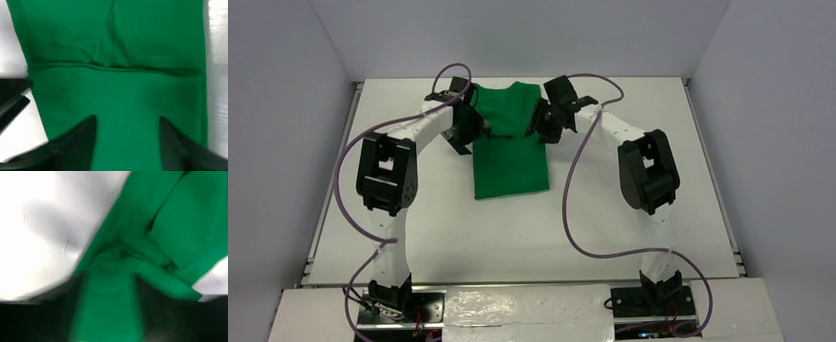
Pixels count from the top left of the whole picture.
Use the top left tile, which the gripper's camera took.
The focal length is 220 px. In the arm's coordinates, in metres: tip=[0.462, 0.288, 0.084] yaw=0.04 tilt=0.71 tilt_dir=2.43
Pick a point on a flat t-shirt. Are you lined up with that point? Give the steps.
Flat t-shirt: pixel (114, 16)
Going straight down, the gripper lands at: (159, 95)
Error right in the image ~ -0.043 m
Error up in the image ~ 0.063 m
Image right, in the arm's axes = (cos(yaw), sin(yaw)) = (cos(0.04), sin(0.04)) = (0.999, 0.040)
Image up, in the arm's axes = (-sin(yaw), cos(yaw)) = (-0.040, 0.999)
Move = error right * image right + error up * image up = -0.043 * (0.999, 0.040) + 0.063 * (-0.040, 0.999) = (-0.045, 0.061) m
Goal = tip + move = (0.462, 0.288) + (-0.045, 0.061) = (0.417, 0.349) m
Distance to move = sqrt((-0.045)**2 + 0.061**2) = 0.076 m
Lined up (within 0.02 m)? 0.076 >= 0.02, so no
